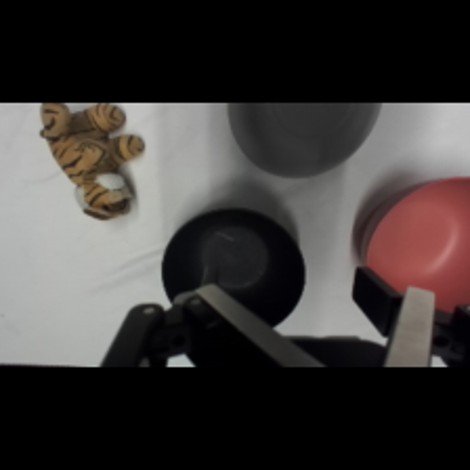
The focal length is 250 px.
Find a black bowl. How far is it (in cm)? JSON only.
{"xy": [233, 263], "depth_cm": 36.8}
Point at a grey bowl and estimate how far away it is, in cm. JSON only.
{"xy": [303, 137], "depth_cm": 25.7}
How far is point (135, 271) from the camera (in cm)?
38.4
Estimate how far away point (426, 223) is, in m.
0.337
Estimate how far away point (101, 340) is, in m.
0.427
